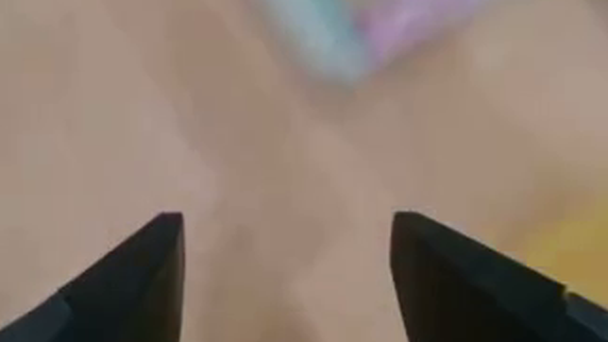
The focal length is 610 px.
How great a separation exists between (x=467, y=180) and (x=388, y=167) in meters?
0.039

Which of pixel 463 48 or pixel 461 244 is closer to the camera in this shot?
pixel 461 244

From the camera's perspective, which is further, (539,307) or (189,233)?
(189,233)

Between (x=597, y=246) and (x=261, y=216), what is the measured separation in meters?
0.160

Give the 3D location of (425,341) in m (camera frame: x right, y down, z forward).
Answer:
(0.018, 0.026, 0.097)

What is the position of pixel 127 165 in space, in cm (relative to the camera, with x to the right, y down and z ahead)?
(-8.5, -0.3, 28.8)

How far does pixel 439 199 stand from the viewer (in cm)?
30.8

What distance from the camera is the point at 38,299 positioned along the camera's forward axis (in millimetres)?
265

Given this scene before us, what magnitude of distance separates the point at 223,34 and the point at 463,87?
123 millimetres

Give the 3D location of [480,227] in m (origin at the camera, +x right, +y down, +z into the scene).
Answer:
(0.083, 0.027, 0.309)

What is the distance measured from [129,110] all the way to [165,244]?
209 millimetres

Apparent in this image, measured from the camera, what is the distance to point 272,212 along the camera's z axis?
295 mm

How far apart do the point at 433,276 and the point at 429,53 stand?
0.242 m

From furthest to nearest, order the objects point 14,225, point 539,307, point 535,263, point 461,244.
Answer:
point 535,263 > point 14,225 > point 461,244 > point 539,307

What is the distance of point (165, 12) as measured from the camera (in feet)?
0.992

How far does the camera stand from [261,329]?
286 millimetres

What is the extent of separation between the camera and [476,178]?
1.024ft

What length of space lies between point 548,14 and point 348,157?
0.426 feet

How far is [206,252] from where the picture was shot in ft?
0.942

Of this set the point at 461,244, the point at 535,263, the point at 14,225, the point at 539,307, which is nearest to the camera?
the point at 539,307

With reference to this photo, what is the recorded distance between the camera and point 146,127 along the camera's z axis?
29.2 cm

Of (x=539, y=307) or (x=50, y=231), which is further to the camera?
(x=50, y=231)

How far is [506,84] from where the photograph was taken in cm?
32.0
